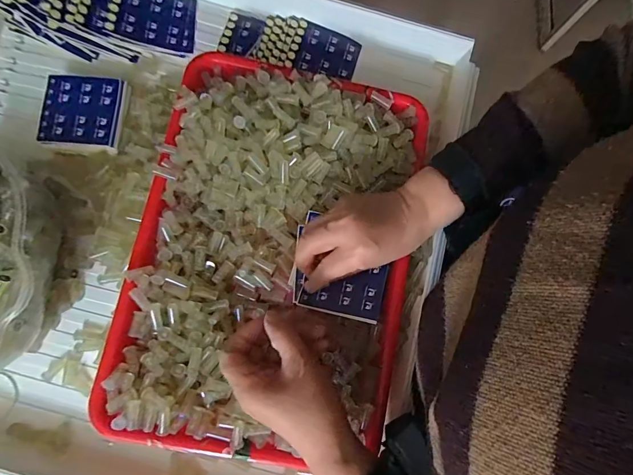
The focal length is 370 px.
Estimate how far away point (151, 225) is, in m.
0.342
